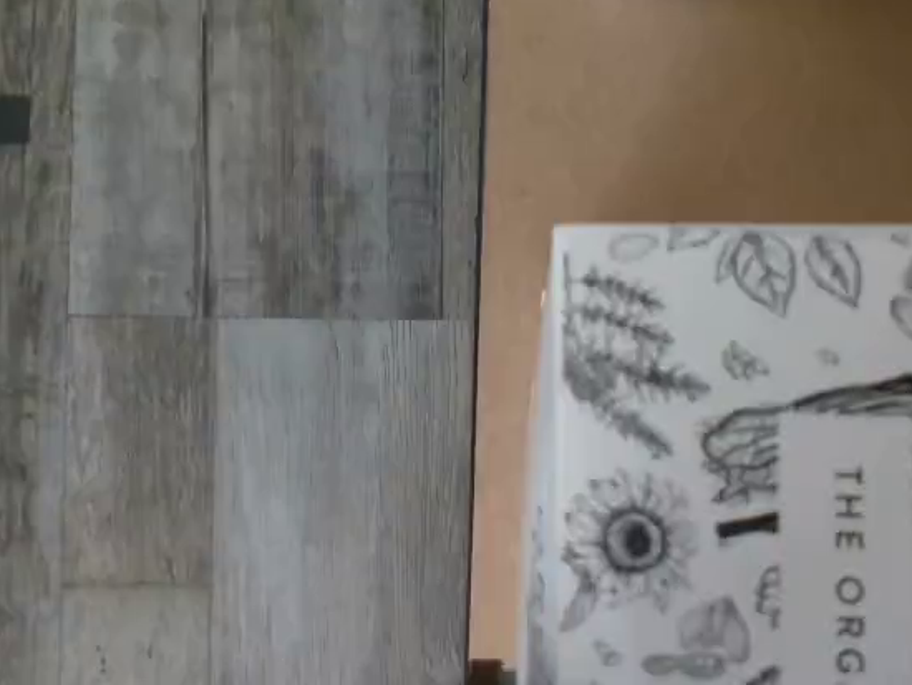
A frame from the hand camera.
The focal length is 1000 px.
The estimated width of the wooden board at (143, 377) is 2 inches.
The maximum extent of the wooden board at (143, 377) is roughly 4 inches.
